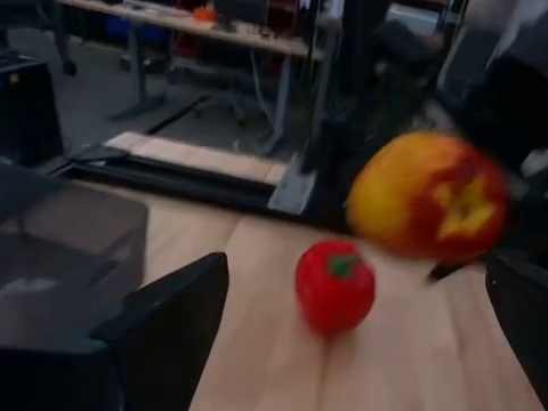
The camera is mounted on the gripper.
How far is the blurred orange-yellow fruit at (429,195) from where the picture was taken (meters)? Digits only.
0.176

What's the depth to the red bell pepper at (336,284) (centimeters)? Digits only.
32.9

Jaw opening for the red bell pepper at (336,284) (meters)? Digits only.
0.075

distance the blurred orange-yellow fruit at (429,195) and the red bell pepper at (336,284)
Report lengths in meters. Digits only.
0.175

